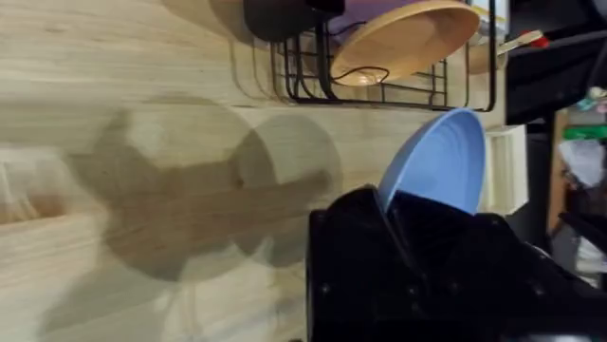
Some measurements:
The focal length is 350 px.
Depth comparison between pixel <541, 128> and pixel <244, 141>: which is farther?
pixel <541, 128>
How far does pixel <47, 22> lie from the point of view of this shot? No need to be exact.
268 millimetres
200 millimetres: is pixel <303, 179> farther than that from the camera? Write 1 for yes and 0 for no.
1
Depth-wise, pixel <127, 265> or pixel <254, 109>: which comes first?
pixel <127, 265>
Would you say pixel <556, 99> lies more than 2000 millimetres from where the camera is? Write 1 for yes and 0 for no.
0
